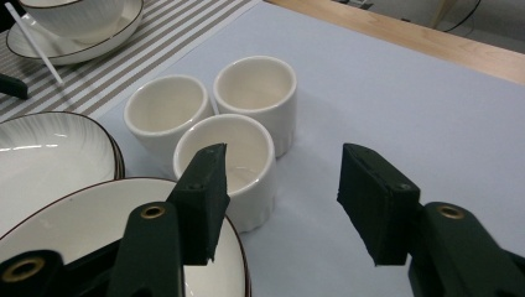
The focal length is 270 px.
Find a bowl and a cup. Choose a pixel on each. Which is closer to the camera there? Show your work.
Bowl: at (81, 20), depth ~ 31.4 cm
Cup: at (255, 83), depth ~ 23.3 cm
Comparison: 23.3 < 31.4
Answer: cup
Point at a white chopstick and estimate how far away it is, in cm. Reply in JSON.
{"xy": [24, 31], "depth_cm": 34.6}
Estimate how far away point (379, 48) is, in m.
0.320
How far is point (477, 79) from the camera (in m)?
0.277
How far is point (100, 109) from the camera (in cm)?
30.0
